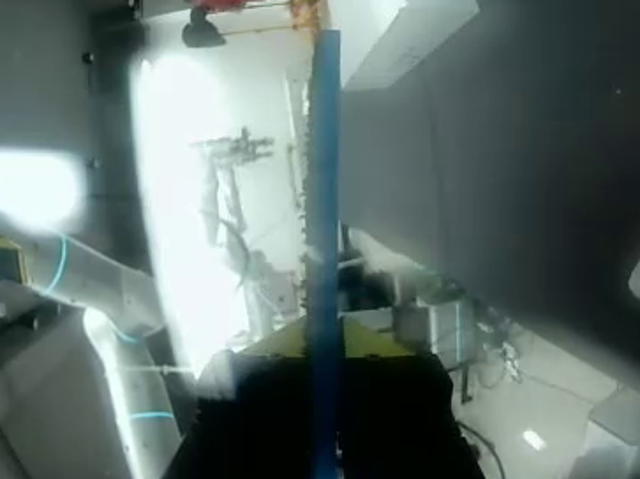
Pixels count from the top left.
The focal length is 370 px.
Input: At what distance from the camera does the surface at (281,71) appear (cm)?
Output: 437.6 centimeters
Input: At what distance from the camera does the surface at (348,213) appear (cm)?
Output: 136.2 centimeters
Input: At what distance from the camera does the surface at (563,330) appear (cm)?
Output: 33.8 centimeters
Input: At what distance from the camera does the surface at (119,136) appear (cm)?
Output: 403.1 centimeters
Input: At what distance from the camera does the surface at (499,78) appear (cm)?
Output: 36.5 centimeters
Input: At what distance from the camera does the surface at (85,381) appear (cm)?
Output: 277.1 centimeters
